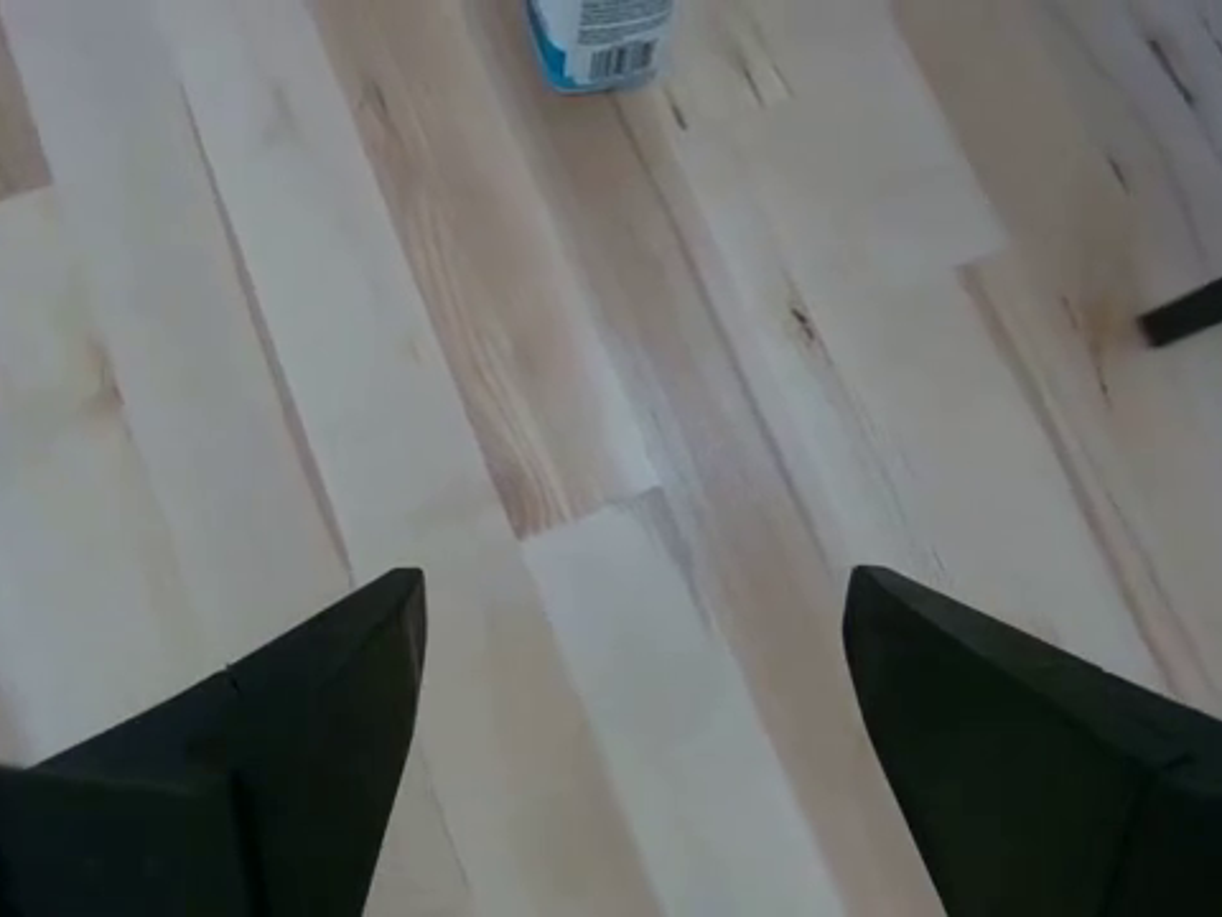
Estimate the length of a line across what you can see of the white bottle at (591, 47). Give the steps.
Real size ~ 3.7 cm
Opposite edges: (535, 47), (663, 47)
Apparent size = 663 - 535 = 128 px
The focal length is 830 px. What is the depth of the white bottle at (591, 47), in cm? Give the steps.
Distance = focal length * real size / apparent size = 830 * 3.7 / 128 = 24.0 cm
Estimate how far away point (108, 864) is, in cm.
4.5
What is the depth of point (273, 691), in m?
0.071
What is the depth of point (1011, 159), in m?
0.260
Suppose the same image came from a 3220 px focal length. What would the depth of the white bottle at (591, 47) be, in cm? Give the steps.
Distance = focal length * real size / apparent size = 3220 * 3.7 / 128 = 93.1 cm
